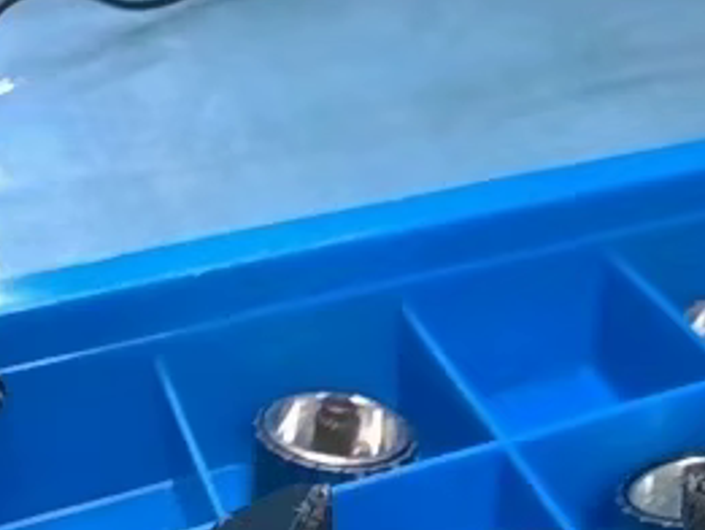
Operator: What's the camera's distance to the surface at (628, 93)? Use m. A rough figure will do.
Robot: Approx. 0.45 m.
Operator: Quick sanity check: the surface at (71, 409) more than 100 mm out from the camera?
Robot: Yes.
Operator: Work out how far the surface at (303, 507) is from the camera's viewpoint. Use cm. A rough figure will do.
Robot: Approx. 9 cm.
